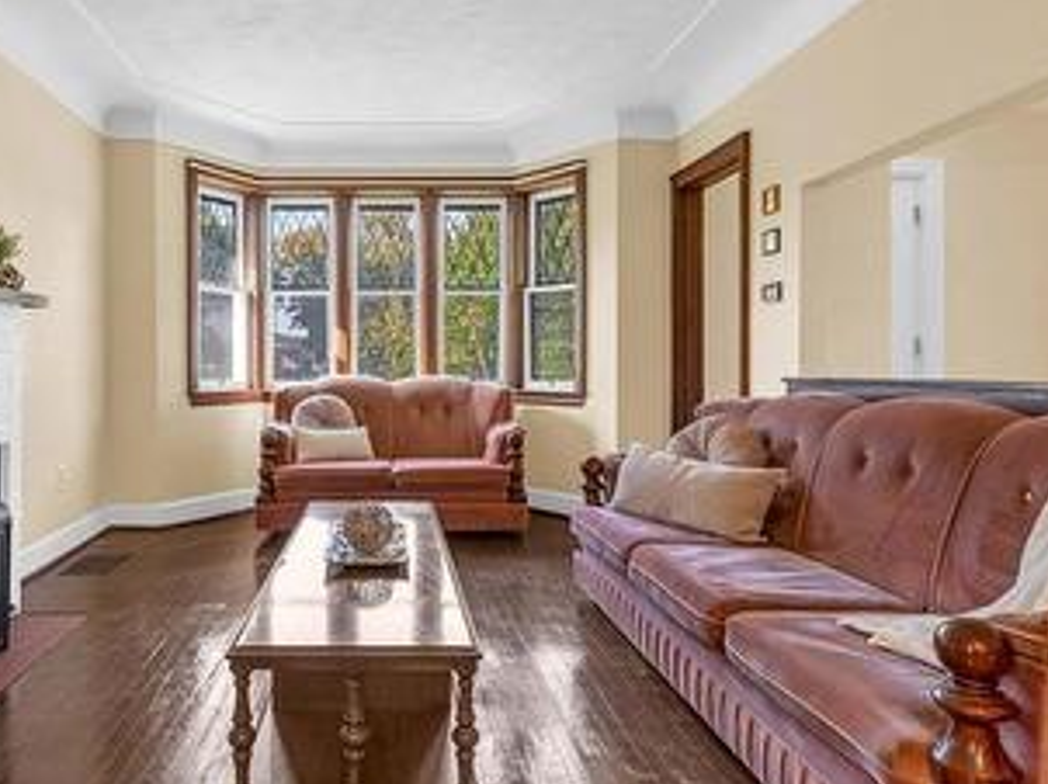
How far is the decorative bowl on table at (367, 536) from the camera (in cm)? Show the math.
Edges: (327, 549), (407, 549)
Physical size ~ 25.1 cm
Size in the image = 407 - 327 = 80 px
Focal length ~ 860 px
Depth = focal length * physical size / size in the image = 860 * 25.1 / 80 = 269.8 cm
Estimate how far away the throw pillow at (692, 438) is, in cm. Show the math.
Edges: (716, 412), (691, 458)
Physical size ~ 22.7 cm
Size in the image = sqrt((716 - 691)**2 + (458 - 412)**2) = 52 px
Depth = focal length * physical size / size in the image = 860 * 22.7 / 52 = 375.4 cm
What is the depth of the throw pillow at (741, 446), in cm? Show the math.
Edges: (705, 443), (767, 444)
Physical size ~ 24.8 cm
Size in the image = sqrt((767 - 705)**2 + (444 - 443)**2) = 62 px
Depth = focal length * physical size / size in the image = 860 * 24.8 / 62 = 344.0 cm
